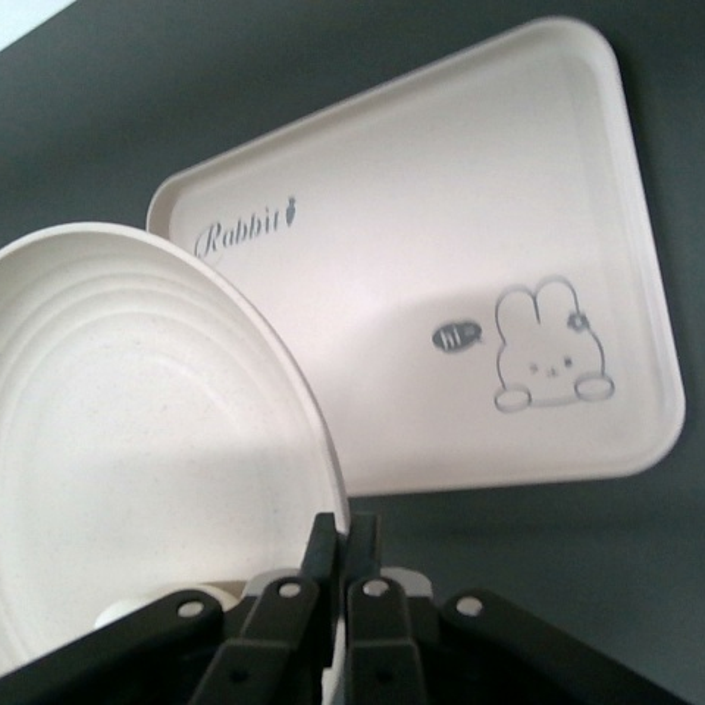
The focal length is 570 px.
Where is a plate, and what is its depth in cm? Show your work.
Location: (105, 441)
Edges: (6, 247), (142, 596)
Apparent size = sqrt((142 - 6)^2 + (596 - 247)^2) = 375 px
Real size ≈ 12.1 cm
Distance = focal length * real size / apparent size = 570 * 12.1 / 375 = 18.4 cm
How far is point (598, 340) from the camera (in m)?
0.267
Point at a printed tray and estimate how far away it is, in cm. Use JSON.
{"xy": [456, 294], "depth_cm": 29.7}
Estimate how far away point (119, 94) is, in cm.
40.1
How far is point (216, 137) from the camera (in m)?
0.364
